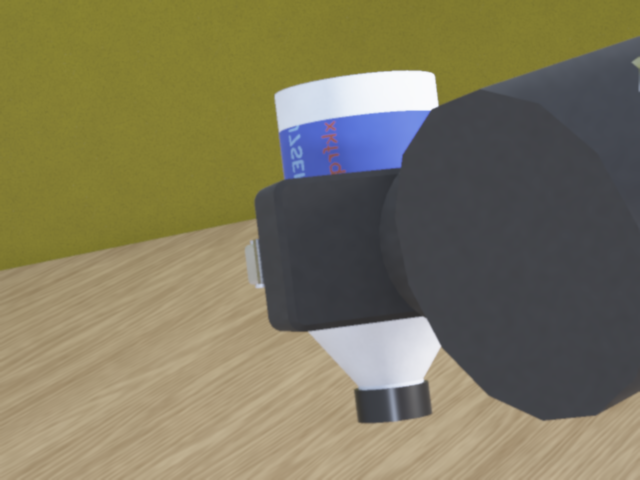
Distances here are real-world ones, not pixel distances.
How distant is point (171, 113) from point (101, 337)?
0.580 m

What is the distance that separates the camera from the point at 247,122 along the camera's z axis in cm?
306.0

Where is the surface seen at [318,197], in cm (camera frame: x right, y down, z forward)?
(0.0, -1.3, 45.1)

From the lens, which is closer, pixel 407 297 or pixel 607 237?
pixel 607 237

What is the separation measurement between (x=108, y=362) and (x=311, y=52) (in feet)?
2.914

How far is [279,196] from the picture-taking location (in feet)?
1.473

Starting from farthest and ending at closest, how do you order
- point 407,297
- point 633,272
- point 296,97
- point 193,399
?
point 193,399
point 296,97
point 407,297
point 633,272

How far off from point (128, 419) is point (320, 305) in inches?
76.01

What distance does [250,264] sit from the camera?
519 millimetres

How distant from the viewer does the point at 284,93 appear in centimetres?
55.4

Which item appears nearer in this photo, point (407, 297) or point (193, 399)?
point (407, 297)

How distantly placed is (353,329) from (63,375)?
202.6 cm

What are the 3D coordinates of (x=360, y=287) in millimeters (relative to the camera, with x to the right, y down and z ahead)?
(13, 15, 453)

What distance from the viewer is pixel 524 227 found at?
322 mm

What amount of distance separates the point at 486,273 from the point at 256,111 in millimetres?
2742

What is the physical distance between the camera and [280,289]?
45.5 cm

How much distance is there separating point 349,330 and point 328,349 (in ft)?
0.068

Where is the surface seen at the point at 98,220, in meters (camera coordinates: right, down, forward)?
(-0.469, -0.041, 3.013)

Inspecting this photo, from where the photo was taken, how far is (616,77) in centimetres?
32.1

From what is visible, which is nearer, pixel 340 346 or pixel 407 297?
pixel 407 297

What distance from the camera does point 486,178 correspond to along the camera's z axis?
12.86 inches

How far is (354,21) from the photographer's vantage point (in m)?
3.070

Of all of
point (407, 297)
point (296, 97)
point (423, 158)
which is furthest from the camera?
point (296, 97)
